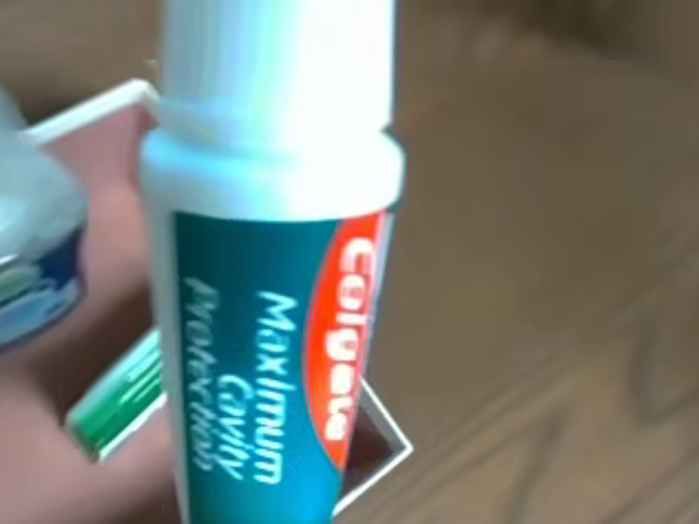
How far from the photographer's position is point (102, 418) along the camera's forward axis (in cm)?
27.6

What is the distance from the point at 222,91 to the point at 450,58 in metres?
0.46

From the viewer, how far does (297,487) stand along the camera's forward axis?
0.204 ft

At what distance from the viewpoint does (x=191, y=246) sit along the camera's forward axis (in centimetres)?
5.3

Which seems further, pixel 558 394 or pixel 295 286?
pixel 558 394

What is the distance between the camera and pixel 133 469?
12.82 inches

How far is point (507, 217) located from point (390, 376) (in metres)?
0.13

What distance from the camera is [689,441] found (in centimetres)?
43.8

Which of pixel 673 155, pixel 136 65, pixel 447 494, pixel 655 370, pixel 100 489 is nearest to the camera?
pixel 100 489

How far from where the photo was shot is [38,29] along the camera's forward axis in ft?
1.30

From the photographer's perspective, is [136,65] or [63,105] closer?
[63,105]

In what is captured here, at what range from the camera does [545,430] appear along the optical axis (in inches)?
16.14

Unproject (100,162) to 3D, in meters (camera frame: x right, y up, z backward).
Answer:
(-0.118, 0.048, -0.332)

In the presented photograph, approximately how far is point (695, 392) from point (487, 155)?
0.19 meters

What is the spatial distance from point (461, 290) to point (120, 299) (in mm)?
192

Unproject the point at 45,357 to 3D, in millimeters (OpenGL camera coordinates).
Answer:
(-148, -46, -330)

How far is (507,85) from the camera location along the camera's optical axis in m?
0.49

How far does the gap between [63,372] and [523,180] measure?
299 millimetres

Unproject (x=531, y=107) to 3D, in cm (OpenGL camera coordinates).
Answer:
(11.4, 9.8, -49.5)

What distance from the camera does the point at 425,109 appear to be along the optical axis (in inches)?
18.36

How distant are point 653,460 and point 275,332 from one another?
0.42 metres

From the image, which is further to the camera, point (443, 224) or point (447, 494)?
point (443, 224)

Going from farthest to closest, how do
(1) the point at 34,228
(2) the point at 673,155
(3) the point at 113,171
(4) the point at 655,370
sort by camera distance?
1. (2) the point at 673,155
2. (4) the point at 655,370
3. (3) the point at 113,171
4. (1) the point at 34,228
